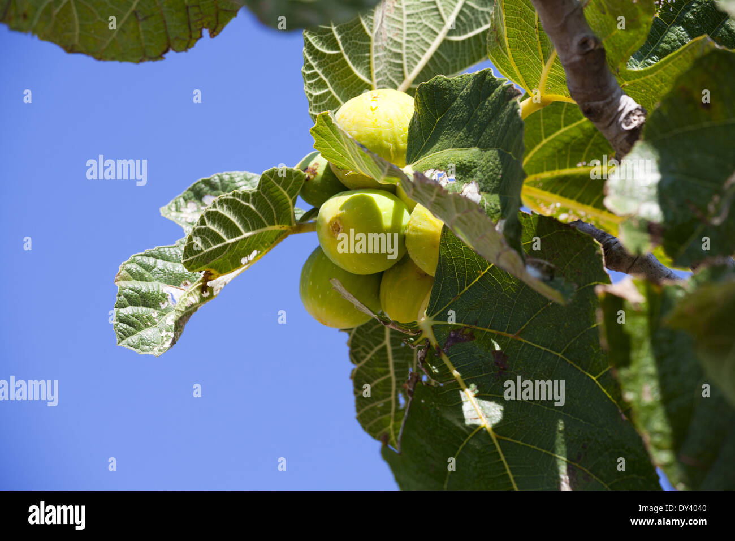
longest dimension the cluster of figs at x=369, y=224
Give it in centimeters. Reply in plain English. Around 12.0 centimeters, longest side.
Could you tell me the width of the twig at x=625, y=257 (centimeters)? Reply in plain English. Somewhere near 1.1 centimeters.
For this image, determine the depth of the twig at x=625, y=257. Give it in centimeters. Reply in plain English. Around 41.4 centimeters.
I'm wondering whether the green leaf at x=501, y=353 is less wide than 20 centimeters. yes
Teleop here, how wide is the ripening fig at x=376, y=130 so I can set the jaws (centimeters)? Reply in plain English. Roughly 3.9 centimeters.
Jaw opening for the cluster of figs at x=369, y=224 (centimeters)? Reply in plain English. Best guess: 6.6 centimeters.
